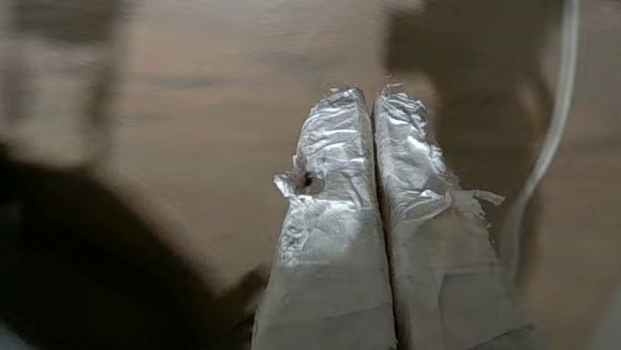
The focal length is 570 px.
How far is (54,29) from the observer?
0.53m

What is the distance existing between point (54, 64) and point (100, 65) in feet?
0.15

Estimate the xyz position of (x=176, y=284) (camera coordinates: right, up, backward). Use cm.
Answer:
(-15.1, -12.4, -65.6)

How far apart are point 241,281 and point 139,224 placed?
12.8 cm

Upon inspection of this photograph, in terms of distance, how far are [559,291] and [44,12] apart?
1.969 feet

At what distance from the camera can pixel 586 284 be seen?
2.050ft

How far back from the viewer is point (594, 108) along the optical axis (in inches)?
21.07

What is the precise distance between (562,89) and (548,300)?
24.5 cm

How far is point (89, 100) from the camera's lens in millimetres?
559

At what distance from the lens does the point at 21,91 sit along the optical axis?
557mm

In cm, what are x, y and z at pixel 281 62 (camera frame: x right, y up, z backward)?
(-2.7, 10.6, -53.2)

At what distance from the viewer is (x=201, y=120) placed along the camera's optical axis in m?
0.56

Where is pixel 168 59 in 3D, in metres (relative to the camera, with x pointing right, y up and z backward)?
(-0.134, 0.109, -0.536)

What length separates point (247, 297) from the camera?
2.157 feet

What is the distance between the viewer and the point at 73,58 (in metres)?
0.54

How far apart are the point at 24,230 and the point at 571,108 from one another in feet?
1.81

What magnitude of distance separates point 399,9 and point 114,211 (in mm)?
363

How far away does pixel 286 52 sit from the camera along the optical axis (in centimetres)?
52.8
